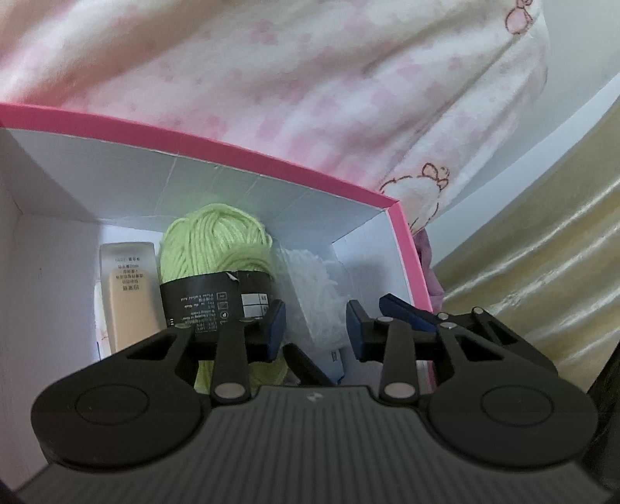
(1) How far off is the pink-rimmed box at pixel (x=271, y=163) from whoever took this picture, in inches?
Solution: roughly 6.1 inches
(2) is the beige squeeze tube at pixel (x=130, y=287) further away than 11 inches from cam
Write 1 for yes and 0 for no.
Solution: 0
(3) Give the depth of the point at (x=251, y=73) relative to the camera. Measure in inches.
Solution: roughly 5.7 inches
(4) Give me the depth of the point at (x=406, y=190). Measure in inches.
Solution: roughly 9.9 inches
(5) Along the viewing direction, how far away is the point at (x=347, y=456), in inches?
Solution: roughly 1.7 inches
